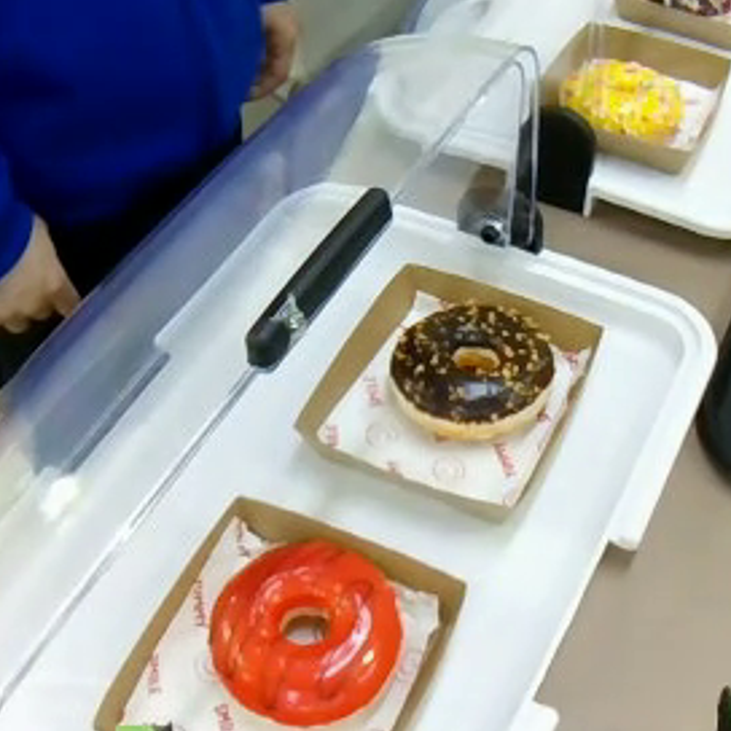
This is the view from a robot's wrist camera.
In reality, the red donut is 88 millimeters wide.
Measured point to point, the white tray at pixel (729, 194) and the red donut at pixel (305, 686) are 474 millimeters apart.
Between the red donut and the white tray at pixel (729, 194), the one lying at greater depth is the white tray.
